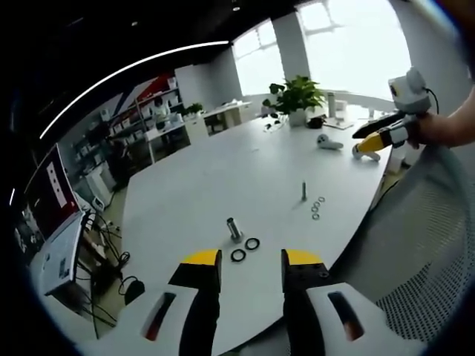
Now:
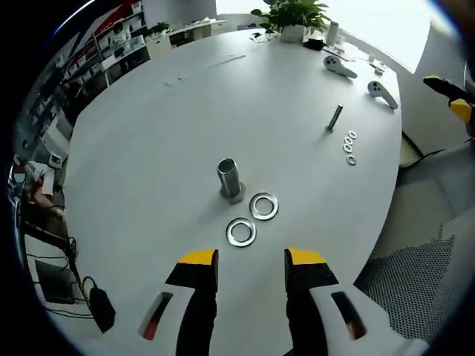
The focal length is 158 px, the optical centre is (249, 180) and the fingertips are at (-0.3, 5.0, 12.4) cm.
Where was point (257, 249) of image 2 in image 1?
[246, 264]
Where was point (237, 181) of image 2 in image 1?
[236, 230]
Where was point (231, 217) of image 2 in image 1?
[233, 249]
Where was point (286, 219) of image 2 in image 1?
[264, 250]
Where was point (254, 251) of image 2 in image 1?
[244, 265]
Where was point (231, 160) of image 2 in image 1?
[232, 218]
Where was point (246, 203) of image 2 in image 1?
[243, 242]
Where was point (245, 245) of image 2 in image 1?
[240, 262]
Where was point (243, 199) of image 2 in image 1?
[241, 240]
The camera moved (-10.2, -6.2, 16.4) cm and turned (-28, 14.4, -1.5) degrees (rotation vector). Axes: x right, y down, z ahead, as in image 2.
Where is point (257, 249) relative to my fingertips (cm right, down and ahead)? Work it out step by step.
In image 1: (246, 264)
Lens distortion: too large to triangulate
Depth by eye ≈ 17.0 cm
Right of the camera ≈ 0.8 cm
Down from the camera ≈ 8.0 cm
From the fingertips = (right, down, depth) − fingertips = (0.8, 8.0, 17.0) − (-0.3, 5.0, 12.4) = (1.1, 3.0, 4.6) cm
If I closed now, would that point be between the fingertips? no
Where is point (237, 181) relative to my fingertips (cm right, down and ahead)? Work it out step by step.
In image 1: (236, 230)
Lens distortion: small
With the camera's turn undone = (236, 230) rotated by (28, -14.4, 1.5) degrees = (194, 150)
Shift in x = 194 − 237 = -43 px
Pixels from centre = 194 − 249 = -55 px
Depth = (focal length × move right − pixels from centre × move ahead) / shift = (158 × (-10.2) − (-55) × 16.4) / (-43) = (-1611.6 − (-902)) / (-43) = -709.6 / (-43) = 16.5 cm
Right of the camera = (x − centre x) × depth / focal length = (237 − 249) × 16.5 / 158 = -1.3 cm
Down from the camera = (y − centre y) × depth / focal length = (181 − 180) × 16.5 / 158 = 0.1 cm
From the fingertips = (right, down, depth) − fingertips = (-1.3, 0.1, 16.5) − (-0.3, 5.0, 12.4) = (-1.0, -4.9, 4.1) cm
If I closed now, would that point be between the fingertips? no
